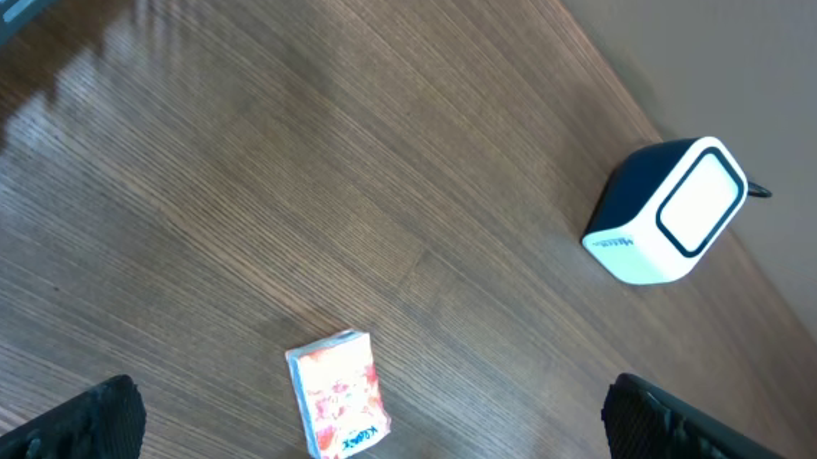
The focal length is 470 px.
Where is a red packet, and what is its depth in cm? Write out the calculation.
Position in the image: (332, 369)
Edges: (325, 340), (354, 453)
Apparent span = √((354 - 325)² + (453 - 340)²) = 117 px
Actual span ≈ 7.5 cm
Depth = focal length × actual span / apparent span = 470 × 7.5 / 117 = 30.1 cm
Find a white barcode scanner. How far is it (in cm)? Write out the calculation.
Position in the image: (673, 196)
Edges: (611, 273), (717, 139)
Apparent span = √((717 - 611)² + (273 - 139)²) = 171 px
Actual span ≈ 14.6 cm
Depth = focal length × actual span / apparent span = 470 × 14.6 / 171 = 40.1 cm
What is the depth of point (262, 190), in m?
0.306
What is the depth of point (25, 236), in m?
0.247
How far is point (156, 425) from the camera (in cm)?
27.3
